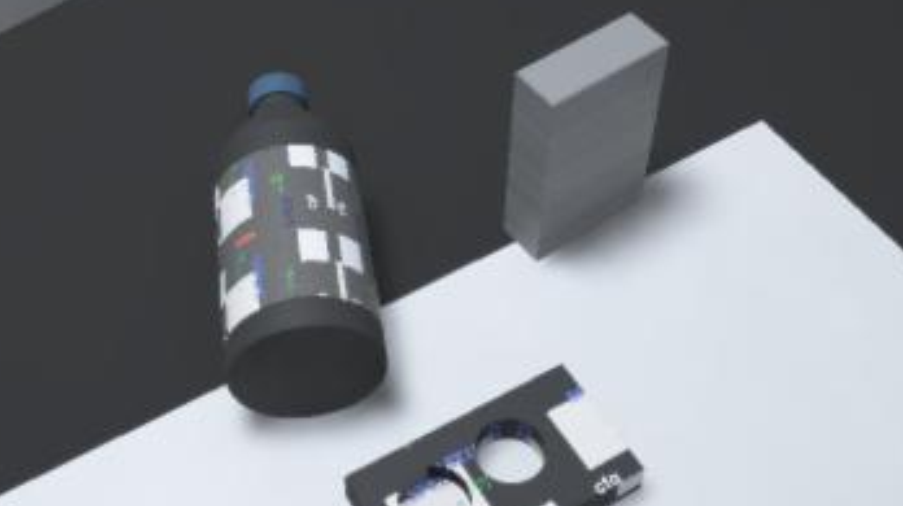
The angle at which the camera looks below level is 51°.
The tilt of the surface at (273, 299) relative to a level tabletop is 19°.
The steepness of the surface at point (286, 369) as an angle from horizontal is 90°.
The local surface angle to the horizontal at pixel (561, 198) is 90°.
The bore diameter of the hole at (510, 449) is 31 mm.
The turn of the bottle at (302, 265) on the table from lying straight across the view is 80°.
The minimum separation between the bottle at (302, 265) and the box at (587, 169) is 71 mm.
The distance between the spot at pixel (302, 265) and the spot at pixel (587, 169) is 150 mm.
